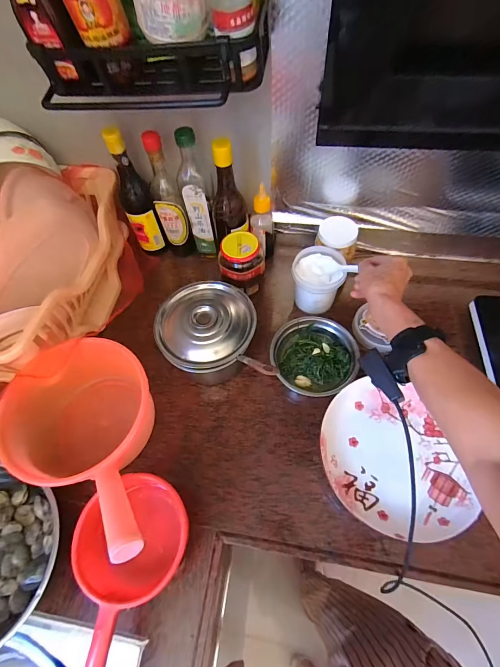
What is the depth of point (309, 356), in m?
0.551
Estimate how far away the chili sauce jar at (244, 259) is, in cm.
63.5
